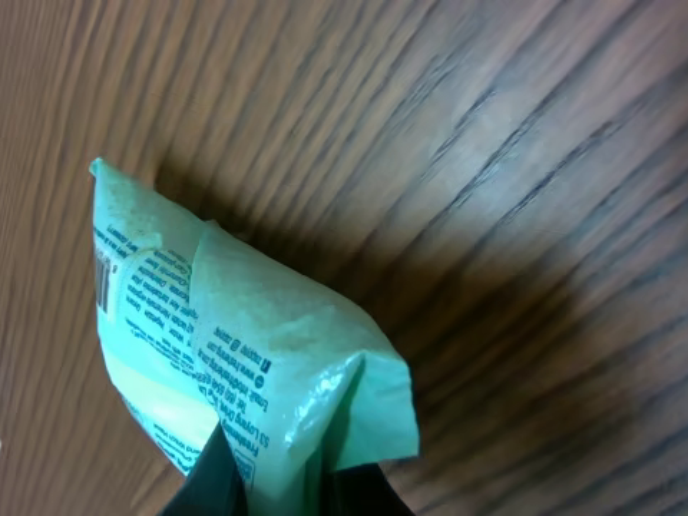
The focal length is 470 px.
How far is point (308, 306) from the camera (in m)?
0.082
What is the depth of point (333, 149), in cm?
12.0
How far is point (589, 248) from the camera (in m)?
0.092
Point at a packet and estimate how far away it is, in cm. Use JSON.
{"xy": [241, 349], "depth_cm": 7.8}
